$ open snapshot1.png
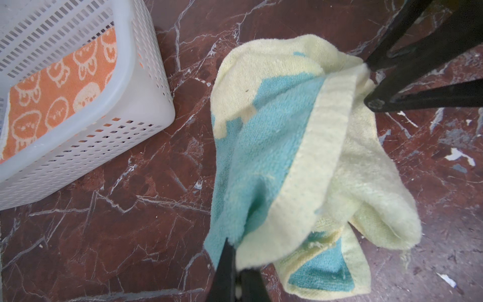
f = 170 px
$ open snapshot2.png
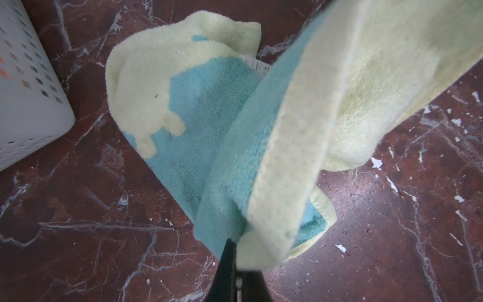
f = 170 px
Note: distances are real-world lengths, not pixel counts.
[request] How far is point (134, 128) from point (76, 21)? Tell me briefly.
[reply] Estimated: 13.7 cm.
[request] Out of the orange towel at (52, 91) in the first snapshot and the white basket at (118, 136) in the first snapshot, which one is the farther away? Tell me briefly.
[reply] The orange towel is further.
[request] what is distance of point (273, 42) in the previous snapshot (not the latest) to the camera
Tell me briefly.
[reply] 15.7 cm.
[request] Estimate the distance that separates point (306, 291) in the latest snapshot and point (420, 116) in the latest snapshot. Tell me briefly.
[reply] Close to 19.1 cm.
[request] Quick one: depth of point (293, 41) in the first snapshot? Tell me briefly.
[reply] It's roughly 15.9 cm from the lens.
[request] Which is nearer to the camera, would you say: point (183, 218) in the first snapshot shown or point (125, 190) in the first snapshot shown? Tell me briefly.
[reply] That's point (183, 218) in the first snapshot shown.
